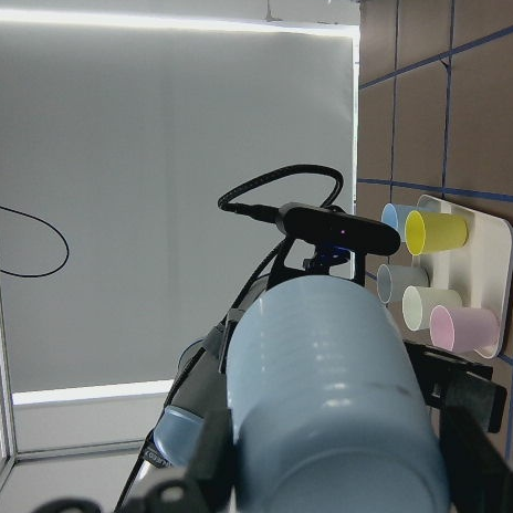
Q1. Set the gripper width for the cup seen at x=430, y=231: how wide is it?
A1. about 65mm

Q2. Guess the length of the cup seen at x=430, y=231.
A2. about 104mm

